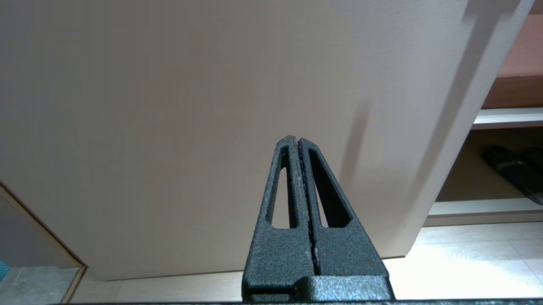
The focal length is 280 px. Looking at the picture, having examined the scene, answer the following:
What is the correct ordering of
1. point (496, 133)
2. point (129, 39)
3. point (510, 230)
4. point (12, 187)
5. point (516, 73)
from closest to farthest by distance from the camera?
point (129, 39) → point (12, 187) → point (516, 73) → point (510, 230) → point (496, 133)

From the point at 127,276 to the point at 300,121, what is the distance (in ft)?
2.333

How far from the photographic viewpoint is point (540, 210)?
2.830 ft

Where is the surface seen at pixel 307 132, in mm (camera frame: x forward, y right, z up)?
(506, 67, 46)

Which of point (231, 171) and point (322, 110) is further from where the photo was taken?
point (231, 171)

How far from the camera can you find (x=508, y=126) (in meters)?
0.641

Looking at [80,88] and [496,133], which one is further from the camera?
[496,133]

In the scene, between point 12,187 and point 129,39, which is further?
point 12,187

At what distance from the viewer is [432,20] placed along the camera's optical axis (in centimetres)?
39.0

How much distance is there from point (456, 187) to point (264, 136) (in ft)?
2.625

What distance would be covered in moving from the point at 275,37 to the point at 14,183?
0.585 m

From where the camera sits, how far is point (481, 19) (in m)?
0.395

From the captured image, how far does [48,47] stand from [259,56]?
11.67 inches

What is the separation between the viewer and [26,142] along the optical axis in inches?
18.97

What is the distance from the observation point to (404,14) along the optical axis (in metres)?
0.383

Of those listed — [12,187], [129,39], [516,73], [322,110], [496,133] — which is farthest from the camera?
[496,133]

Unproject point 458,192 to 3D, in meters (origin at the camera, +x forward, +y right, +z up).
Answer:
(0.927, 0.639, -0.119)

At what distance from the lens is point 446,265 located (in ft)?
2.658

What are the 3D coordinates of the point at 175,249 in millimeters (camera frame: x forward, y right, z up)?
(722, -252, -243)

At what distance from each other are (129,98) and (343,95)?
35.0 cm

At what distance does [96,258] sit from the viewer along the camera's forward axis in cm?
73.3

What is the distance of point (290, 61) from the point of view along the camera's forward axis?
416mm

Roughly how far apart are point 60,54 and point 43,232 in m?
0.518
